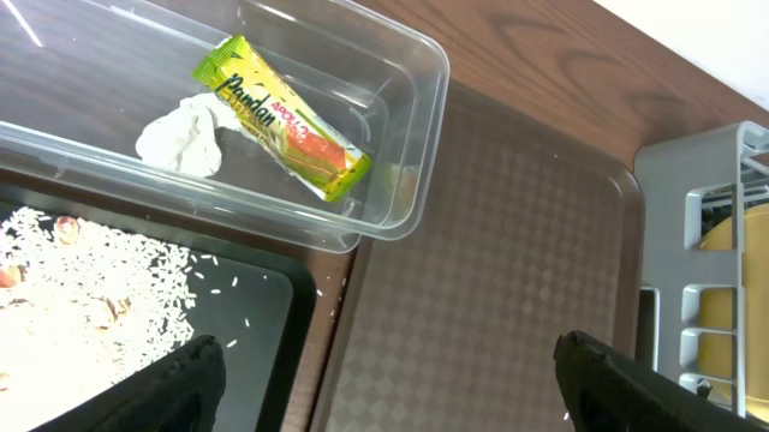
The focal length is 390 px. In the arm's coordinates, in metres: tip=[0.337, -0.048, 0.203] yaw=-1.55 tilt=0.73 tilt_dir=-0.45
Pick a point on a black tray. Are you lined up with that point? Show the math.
Black tray: pixel (273, 299)
Where the gripper would land, going straight down: (277, 309)
Error right in the picture: about -0.004 m
Error up in the picture: about 0.008 m
Picture right, in the arm's axes = (cos(yaw), sin(yaw)) = (cos(-1.55), sin(-1.55)) = (0.021, -1.000)
Picture up, in the arm's axes = (-sin(yaw), cos(yaw)) = (1.000, 0.021)
Move = error right * picture right + error up * picture up = -0.004 * (0.021, -1.000) + 0.008 * (1.000, 0.021) = (0.008, 0.004) m
Target = tip + move = (0.337, -0.048) + (0.008, 0.004) = (0.345, -0.044) m
Distance to move = sqrt(0.008^2 + 0.004^2) = 0.009 m
Lined up (within 0.02 m)? 0.009 < 0.02, so yes
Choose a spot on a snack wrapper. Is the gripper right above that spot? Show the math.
Snack wrapper: pixel (308, 148)
Where the gripper would land, going straight down: (277, 309)
Error right in the picture: about 0.014 m
Error up in the picture: about 0.121 m
Picture right, in the arm's axes = (cos(yaw), sin(yaw)) = (cos(-1.55), sin(-1.55)) = (0.021, -1.000)
Picture up, in the arm's axes = (-sin(yaw), cos(yaw)) = (1.000, 0.021)
Move = error right * picture right + error up * picture up = 0.014 * (0.021, -1.000) + 0.121 * (1.000, 0.021) = (0.121, -0.011) m
Target = tip + move = (0.337, -0.048) + (0.121, -0.011) = (0.458, -0.059) m
Distance to move = sqrt(0.121^2 + (-0.011)^2) = 0.121 m
Lined up (within 0.02 m)? 0.121 >= 0.02, so no
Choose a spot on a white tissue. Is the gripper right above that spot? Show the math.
White tissue: pixel (177, 148)
Where the gripper would land, going straight down: (277, 309)
Error right in the picture: about -0.073 m
Error up in the picture: about 0.103 m
Picture right, in the arm's axes = (cos(yaw), sin(yaw)) = (cos(-1.55), sin(-1.55)) = (0.021, -1.000)
Picture up, in the arm's axes = (-sin(yaw), cos(yaw)) = (1.000, 0.021)
Move = error right * picture right + error up * picture up = -0.073 * (0.021, -1.000) + 0.103 * (1.000, 0.021) = (0.101, 0.075) m
Target = tip + move = (0.337, -0.048) + (0.101, 0.075) = (0.438, 0.027) m
Distance to move = sqrt(0.101^2 + 0.075^2) = 0.126 m
Lined up (within 0.02 m)? 0.126 >= 0.02, so no
